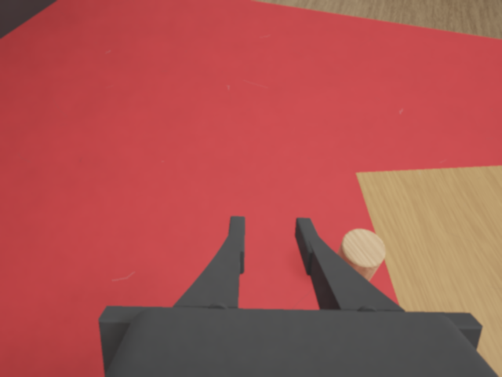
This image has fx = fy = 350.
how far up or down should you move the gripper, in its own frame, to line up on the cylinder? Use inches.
Down by 2.0 inches.
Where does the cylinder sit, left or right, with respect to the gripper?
Right.
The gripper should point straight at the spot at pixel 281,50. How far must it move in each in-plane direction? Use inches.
Right by 1.5 inches and up by 4.1 inches.
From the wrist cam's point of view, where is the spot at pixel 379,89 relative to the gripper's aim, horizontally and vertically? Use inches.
Right by 6.0 inches and up by 2.1 inches.
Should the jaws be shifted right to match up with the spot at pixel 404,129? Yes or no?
Yes.
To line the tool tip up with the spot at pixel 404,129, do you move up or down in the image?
Up.
